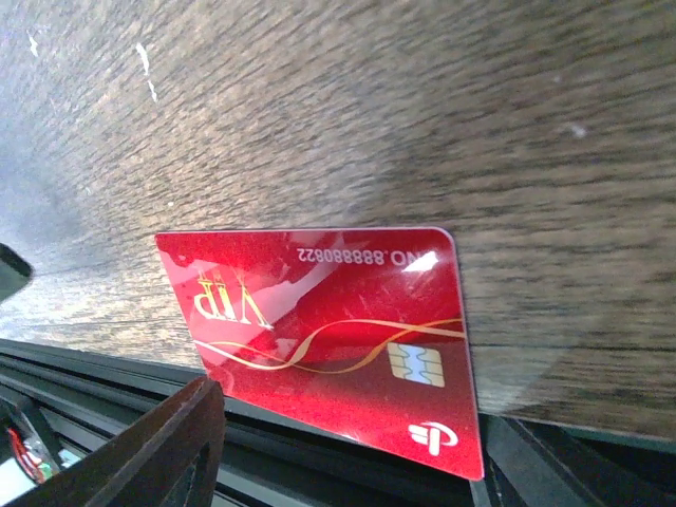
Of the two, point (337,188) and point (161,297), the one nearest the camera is point (337,188).
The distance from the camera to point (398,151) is 6.3 centimetres.
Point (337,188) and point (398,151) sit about 1.4 centimetres from each other.
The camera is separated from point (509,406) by 7.3 centimetres.
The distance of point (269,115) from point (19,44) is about 9.2 centimetres.
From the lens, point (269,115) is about 7.5 centimetres away.
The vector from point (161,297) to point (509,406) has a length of 10.3 centimetres.
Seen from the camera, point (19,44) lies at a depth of 11.4 centimetres.
